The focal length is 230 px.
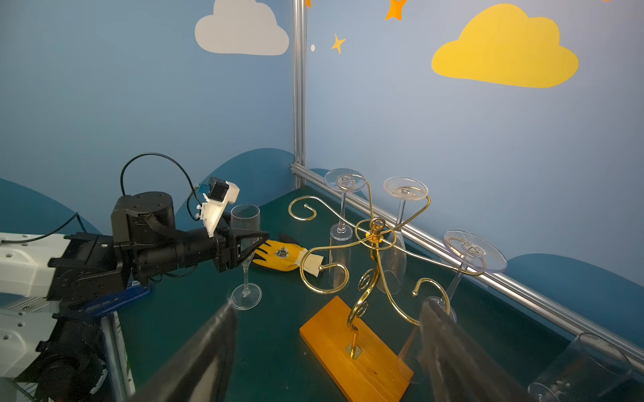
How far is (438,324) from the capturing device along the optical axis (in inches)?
3.20

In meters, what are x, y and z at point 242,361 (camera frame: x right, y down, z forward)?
(-0.167, 0.336, 0.466)

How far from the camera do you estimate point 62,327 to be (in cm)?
36.1

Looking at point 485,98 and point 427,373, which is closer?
point 427,373

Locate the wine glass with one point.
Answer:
(245, 222)

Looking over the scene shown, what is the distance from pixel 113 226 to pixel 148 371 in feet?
1.098

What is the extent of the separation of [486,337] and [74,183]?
40.85 inches

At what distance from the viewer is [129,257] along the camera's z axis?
0.325m

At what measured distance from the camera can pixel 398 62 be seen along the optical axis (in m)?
0.612

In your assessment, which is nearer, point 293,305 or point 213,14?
point 293,305

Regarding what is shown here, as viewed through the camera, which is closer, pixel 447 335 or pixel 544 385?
pixel 447 335

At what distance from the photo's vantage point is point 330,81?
0.788 m

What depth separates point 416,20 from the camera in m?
0.552

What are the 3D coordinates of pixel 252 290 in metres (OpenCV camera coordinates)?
(-0.188, 0.255, 0.598)

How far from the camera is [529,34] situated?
1.391 ft

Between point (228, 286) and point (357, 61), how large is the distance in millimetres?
717

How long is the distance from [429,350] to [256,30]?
33.73 inches

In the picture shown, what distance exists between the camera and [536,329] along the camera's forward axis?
1.804ft
